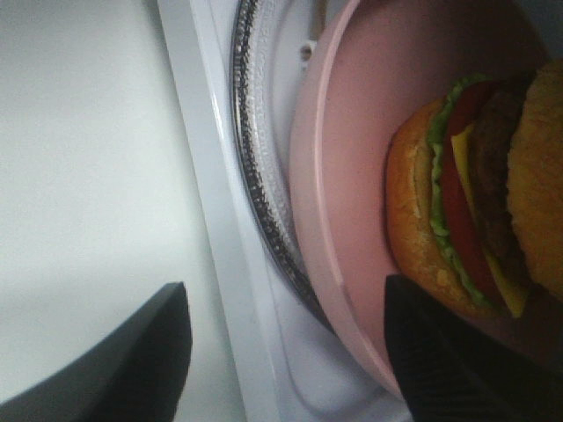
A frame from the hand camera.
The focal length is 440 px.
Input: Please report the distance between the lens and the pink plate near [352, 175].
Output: 200 mm
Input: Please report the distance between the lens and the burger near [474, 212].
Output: 180 mm
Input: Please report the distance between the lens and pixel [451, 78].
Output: 247 mm
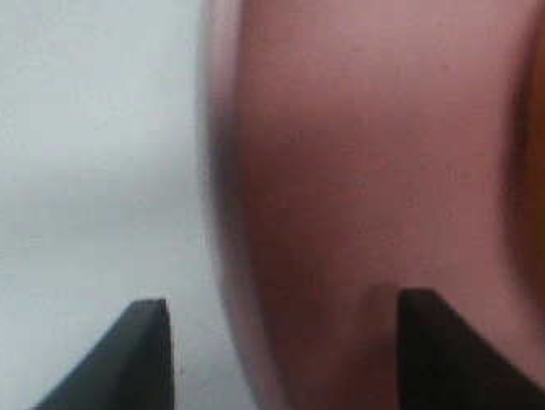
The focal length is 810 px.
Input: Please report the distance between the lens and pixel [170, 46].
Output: 177 mm
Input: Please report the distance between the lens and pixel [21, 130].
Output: 170 mm
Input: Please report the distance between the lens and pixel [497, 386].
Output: 90 mm
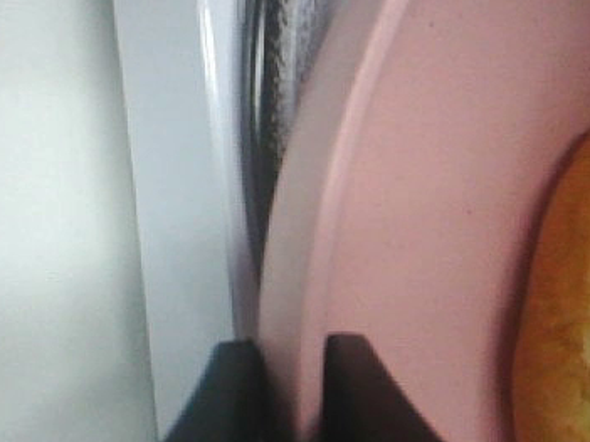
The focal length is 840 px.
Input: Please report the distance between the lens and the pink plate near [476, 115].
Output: 149 mm
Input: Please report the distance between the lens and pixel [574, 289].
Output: 162 mm
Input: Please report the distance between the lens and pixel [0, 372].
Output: 153 mm
